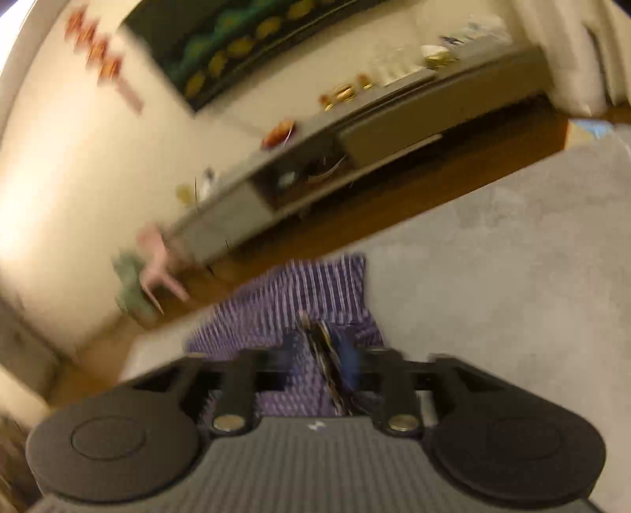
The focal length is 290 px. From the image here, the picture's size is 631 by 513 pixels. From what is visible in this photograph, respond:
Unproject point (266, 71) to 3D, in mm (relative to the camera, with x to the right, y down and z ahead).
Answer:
(-265, -1048, 1319)

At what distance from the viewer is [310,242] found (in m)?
1.511

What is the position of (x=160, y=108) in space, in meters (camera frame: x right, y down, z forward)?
(-0.937, -0.955, 1.421)

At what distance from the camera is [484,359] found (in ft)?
0.712

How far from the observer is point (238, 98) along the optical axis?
4.661ft

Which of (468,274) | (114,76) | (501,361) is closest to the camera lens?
(501,361)

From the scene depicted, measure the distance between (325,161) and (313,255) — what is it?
1.654 ft

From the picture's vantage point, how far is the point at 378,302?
33.5 cm

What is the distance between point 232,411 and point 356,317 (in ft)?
0.934

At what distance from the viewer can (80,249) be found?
6.842ft

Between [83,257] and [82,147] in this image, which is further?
[83,257]

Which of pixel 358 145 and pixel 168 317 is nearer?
pixel 358 145

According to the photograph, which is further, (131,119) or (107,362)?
(107,362)

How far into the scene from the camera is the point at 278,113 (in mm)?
1486

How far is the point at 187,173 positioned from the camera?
171.6 centimetres

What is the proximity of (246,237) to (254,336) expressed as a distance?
4.174 ft

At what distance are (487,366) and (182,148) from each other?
188.9 centimetres

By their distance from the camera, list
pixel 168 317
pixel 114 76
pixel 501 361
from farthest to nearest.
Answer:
pixel 168 317
pixel 114 76
pixel 501 361

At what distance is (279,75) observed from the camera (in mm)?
1339

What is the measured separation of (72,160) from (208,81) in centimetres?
132.2

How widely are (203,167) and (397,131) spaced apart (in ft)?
3.890

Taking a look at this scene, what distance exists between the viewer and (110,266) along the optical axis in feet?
7.308

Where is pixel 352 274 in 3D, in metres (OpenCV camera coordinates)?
(0.050, 0.011, 0.390)
